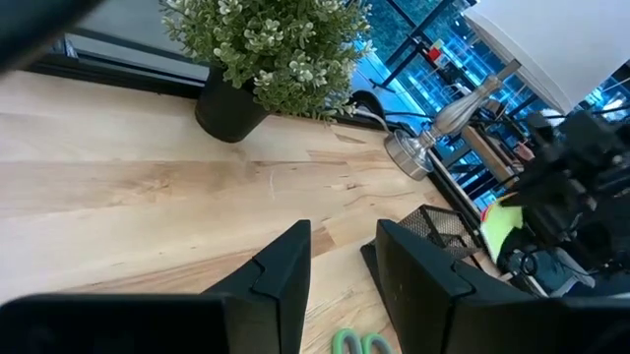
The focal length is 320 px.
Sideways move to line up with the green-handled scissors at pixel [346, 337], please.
The lateral shift required before the jaws line up with the green-handled scissors at pixel [346, 337] is 1.7 centimetres right.

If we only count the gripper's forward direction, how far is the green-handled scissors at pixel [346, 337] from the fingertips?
Only counting the approach direction, the green-handled scissors at pixel [346, 337] are forward of the fingertip plane by 13.4 centimetres.

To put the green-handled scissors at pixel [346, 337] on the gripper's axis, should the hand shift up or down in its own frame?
In the end effector's frame, the vertical direction toward the green-handled scissors at pixel [346, 337] is down.

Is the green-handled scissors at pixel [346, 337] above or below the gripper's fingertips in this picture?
In the picture, the green-handled scissors at pixel [346, 337] is below the gripper's fingertips.

